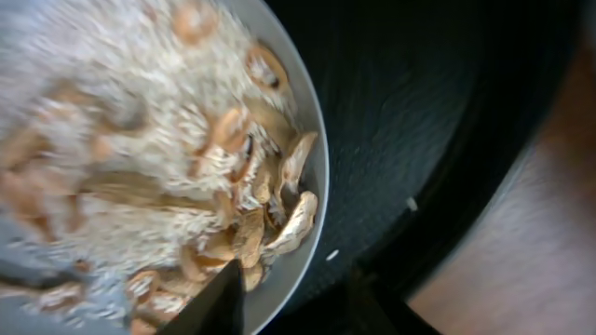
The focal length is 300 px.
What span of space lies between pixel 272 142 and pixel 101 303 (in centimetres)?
11.3

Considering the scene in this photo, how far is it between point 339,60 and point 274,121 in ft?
0.131

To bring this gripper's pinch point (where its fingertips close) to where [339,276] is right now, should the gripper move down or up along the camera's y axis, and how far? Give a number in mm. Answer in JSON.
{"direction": "down", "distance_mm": 22}

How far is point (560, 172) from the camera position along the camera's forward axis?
0.509 feet

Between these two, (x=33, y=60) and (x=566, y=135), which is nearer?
(x=33, y=60)

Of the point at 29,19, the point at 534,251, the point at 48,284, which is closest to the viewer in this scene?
the point at 29,19

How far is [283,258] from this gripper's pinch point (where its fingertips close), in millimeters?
42

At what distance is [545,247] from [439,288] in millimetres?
62

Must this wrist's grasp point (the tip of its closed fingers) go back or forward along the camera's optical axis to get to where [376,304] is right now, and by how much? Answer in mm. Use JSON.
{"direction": "back", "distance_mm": 31}

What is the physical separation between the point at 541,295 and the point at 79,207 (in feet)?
0.782

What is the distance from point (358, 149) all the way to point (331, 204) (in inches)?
1.14

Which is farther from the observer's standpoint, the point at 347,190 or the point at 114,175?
the point at 347,190

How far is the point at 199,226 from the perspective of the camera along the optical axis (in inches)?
5.05

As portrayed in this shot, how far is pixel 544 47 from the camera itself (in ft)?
0.422

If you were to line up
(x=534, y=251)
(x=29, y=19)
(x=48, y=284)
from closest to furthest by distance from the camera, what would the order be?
1. (x=29, y=19)
2. (x=48, y=284)
3. (x=534, y=251)

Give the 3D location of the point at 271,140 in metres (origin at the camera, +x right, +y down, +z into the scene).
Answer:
(-0.011, -0.011, 0.122)

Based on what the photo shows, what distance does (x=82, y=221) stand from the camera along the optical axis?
124 millimetres

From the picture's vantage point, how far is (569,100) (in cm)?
14.7

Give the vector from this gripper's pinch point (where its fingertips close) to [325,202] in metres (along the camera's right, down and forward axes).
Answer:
(0.012, -0.019, 0.032)

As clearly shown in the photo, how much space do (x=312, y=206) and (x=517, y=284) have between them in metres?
0.132

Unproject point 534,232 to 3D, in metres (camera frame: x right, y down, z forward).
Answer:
(0.126, 0.034, 0.160)

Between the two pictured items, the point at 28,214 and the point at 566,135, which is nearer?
the point at 28,214

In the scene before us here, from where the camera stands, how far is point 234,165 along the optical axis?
0.123 meters

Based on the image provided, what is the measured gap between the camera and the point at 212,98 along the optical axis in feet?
0.387

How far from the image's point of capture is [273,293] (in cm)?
13.9

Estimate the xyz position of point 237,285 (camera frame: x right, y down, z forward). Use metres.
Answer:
(-0.017, 0.033, 0.085)

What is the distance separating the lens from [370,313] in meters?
0.069
